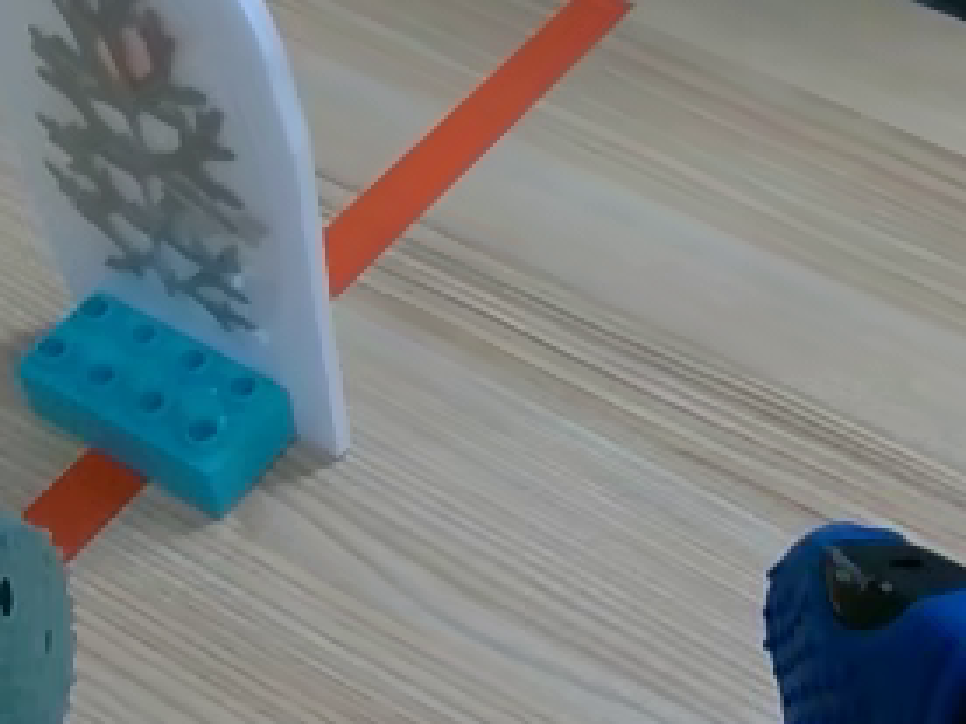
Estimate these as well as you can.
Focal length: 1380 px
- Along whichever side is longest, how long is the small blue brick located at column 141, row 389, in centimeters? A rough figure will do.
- 7 cm.
